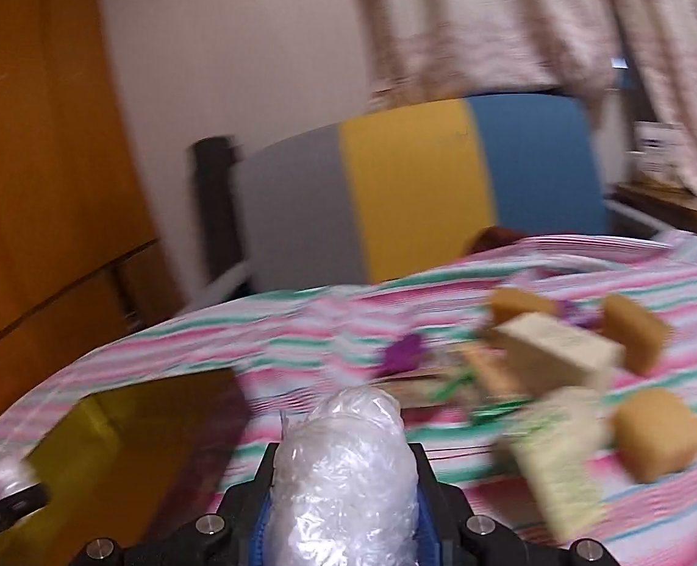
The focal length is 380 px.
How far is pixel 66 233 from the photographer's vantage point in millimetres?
955

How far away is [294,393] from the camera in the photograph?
36.5cm

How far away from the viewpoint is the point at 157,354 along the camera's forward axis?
1.949ft

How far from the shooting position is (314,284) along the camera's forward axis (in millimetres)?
1117

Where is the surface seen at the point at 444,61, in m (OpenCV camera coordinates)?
(0.296, -0.711, 1.006)

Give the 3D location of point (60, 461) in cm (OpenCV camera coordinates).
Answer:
(-36.3, 20.2, 32.4)

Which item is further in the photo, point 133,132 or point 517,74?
point 133,132

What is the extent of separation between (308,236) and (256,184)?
0.247m

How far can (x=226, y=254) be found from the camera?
125.6 cm

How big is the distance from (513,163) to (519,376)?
33.19 inches

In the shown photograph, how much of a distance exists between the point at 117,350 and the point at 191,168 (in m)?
0.935

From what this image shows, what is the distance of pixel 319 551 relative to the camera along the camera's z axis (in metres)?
0.062

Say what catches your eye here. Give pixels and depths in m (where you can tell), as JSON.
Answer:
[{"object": "green carton", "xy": [560, 470], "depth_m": 0.152}, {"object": "sponges", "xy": [660, 443]}, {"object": "cream box", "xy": [560, 354], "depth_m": 0.245}]

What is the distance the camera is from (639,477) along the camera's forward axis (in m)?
0.163

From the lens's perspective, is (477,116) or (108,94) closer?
(477,116)

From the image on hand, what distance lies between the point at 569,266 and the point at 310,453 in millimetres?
545

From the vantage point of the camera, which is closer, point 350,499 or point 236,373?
point 350,499

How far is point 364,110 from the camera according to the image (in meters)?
1.218
